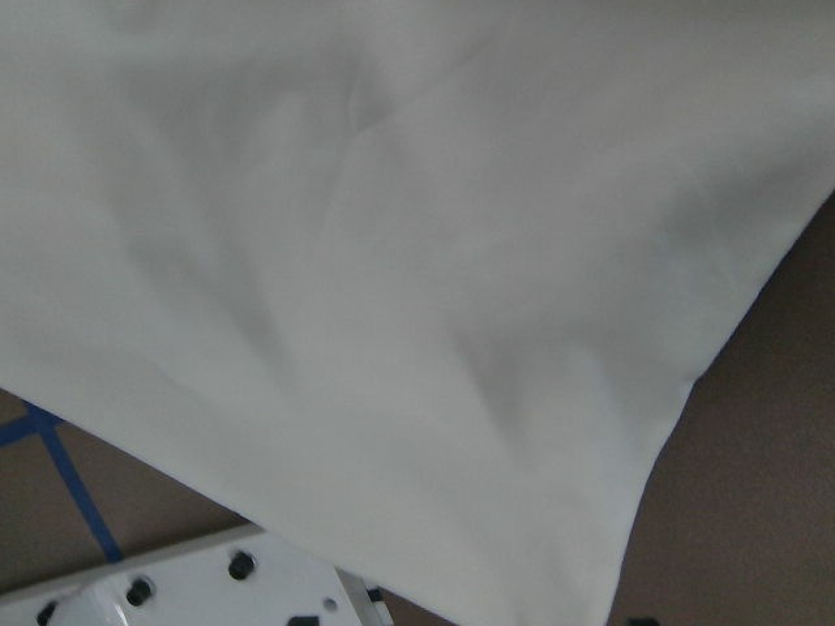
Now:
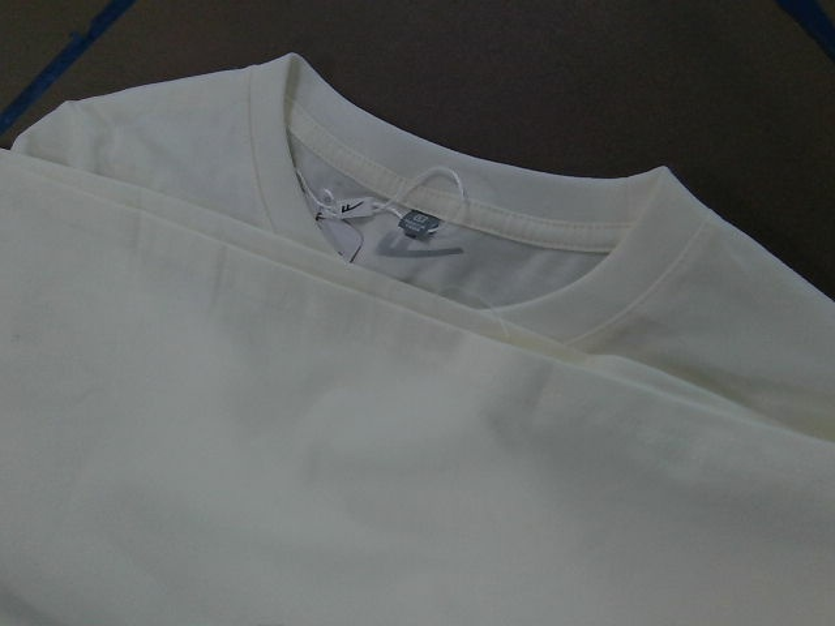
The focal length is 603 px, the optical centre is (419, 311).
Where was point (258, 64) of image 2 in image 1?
out of view
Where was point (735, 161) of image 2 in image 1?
out of view
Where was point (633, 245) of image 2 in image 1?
out of view
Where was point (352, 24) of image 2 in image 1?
out of view
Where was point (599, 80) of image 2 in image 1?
out of view
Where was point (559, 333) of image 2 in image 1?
out of view
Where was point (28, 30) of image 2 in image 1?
out of view
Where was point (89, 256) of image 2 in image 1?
out of view
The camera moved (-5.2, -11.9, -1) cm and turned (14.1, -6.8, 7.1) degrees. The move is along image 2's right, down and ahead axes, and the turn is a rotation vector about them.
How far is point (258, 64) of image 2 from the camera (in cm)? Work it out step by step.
In image 1: out of view, so can't triangulate
Depth ≈ 28.0 cm
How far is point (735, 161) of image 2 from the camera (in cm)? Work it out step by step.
In image 1: out of view, so can't triangulate
Depth ≈ 22.0 cm
